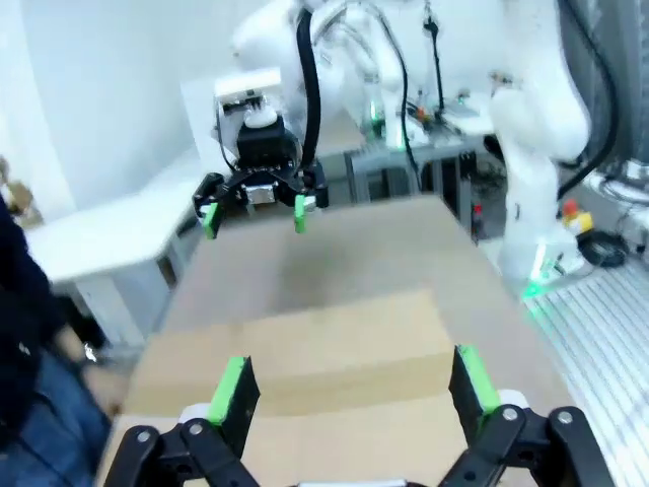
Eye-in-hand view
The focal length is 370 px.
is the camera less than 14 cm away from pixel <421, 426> nope
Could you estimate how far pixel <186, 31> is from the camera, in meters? 2.418 m
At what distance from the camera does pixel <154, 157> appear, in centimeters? 218.2 cm
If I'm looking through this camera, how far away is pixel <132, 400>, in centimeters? 33.3 cm
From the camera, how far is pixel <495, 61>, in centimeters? 261.2 cm
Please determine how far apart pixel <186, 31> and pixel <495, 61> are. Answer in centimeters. 256.1 cm
